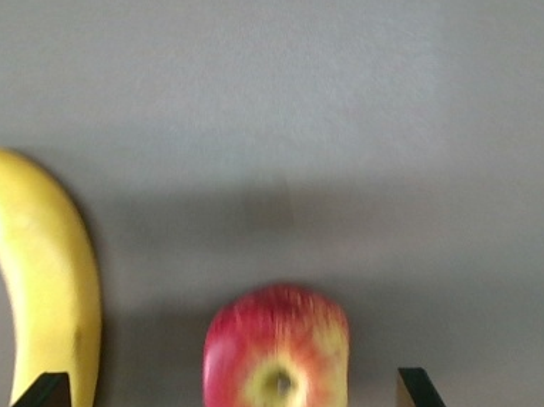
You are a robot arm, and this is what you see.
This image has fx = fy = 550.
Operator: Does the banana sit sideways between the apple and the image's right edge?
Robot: No
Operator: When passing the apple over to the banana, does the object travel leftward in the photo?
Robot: Yes
